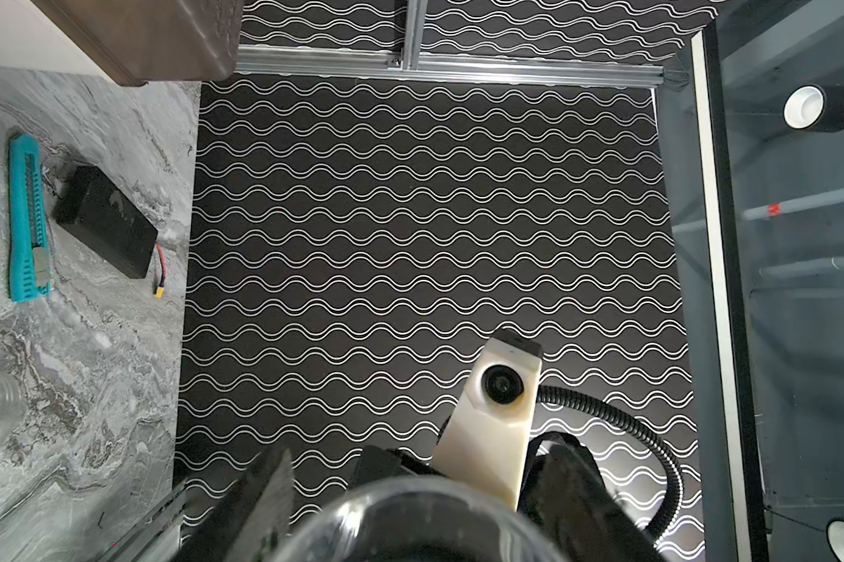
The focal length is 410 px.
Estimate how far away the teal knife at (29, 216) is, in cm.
35.8
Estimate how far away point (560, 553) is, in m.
0.07
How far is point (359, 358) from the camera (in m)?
0.76
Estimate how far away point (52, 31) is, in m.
0.27
